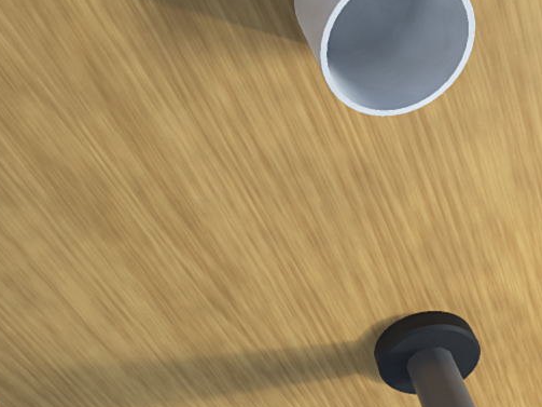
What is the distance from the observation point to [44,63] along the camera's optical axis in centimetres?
40.0

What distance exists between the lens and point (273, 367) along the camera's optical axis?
1.906ft

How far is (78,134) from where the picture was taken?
43.0 cm

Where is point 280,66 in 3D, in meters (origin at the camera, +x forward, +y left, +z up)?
(0.421, -0.006, 0.092)

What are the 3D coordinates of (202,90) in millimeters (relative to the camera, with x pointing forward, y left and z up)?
(423, 47, 77)

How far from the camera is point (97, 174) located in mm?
449

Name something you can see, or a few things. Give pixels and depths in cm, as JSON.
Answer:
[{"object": "mug", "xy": [385, 31], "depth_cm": 41.3}]

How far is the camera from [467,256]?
1.737 feet

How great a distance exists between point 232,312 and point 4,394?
0.788 feet

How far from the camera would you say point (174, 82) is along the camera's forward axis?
418 millimetres

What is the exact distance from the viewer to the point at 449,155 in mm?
474

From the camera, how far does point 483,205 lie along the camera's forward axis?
0.50 metres

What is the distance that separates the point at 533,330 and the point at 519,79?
0.828 ft
